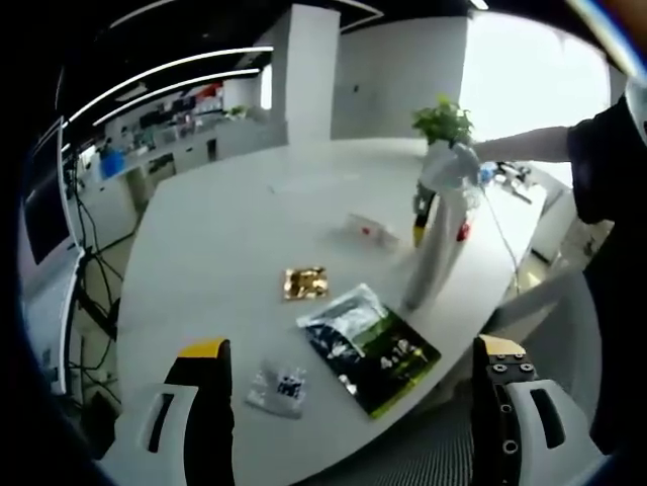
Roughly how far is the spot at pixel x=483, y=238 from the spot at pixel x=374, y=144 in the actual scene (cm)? 97.7 cm
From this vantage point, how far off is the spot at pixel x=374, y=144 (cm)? 119.1 cm
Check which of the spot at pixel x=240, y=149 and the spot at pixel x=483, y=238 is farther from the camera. the spot at pixel x=240, y=149
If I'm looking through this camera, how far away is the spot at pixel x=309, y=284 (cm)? 31.9 cm
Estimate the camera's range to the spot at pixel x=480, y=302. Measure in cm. 29.6 cm
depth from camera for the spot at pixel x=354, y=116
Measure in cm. 274.6 cm
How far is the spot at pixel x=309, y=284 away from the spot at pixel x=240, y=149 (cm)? 111.0 cm
